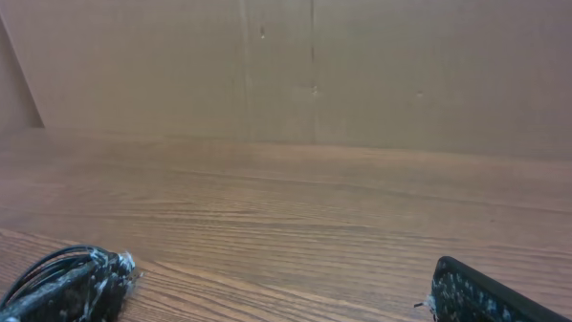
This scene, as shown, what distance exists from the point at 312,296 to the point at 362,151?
0.356 metres

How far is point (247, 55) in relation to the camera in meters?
0.622

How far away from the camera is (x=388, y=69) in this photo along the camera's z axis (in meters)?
0.551

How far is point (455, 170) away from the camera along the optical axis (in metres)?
0.510

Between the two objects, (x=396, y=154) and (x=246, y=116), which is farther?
(x=246, y=116)

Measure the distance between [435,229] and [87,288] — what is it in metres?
0.392

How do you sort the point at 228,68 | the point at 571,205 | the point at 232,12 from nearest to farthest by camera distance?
the point at 571,205 < the point at 232,12 < the point at 228,68

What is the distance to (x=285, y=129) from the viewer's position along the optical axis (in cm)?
66.1

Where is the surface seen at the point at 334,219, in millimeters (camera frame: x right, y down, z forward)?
(64, 78, 417)

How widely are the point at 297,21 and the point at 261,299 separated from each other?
18.64 inches

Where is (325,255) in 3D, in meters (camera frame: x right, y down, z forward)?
(0.046, 0.109, 0.359)

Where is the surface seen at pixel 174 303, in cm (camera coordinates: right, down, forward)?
(-11.3, 14.4, 31.3)

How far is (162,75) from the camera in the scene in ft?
2.303

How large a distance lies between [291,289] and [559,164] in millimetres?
490

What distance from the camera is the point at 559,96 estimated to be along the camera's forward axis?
490mm

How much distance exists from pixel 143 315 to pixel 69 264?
9.9cm

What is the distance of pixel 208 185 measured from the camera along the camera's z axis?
0.526 m

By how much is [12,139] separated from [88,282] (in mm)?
1027

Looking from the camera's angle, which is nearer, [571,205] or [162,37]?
[571,205]

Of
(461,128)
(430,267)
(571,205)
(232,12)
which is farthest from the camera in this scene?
(232,12)

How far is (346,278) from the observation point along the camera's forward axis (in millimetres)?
326

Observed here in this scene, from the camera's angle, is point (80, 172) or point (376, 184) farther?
point (80, 172)

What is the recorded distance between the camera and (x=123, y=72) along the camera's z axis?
732mm
